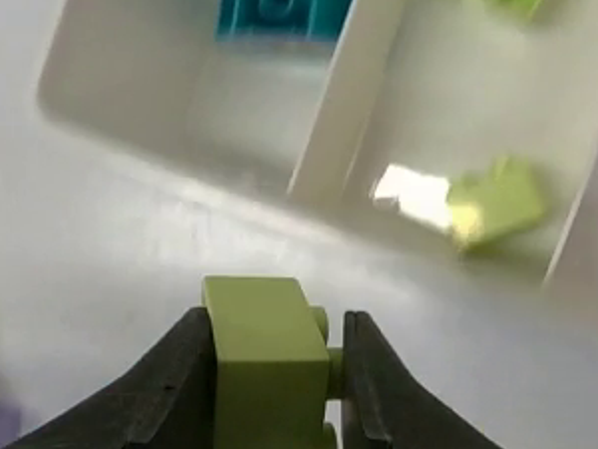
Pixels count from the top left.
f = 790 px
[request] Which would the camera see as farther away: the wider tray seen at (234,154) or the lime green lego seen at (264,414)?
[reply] wider tray
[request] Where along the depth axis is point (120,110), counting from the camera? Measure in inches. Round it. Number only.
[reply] 12
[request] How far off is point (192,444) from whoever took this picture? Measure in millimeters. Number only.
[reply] 108
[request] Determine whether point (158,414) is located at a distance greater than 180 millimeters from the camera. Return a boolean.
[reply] false
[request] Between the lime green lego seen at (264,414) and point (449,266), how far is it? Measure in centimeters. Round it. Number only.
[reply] 12
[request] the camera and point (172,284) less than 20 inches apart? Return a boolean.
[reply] true
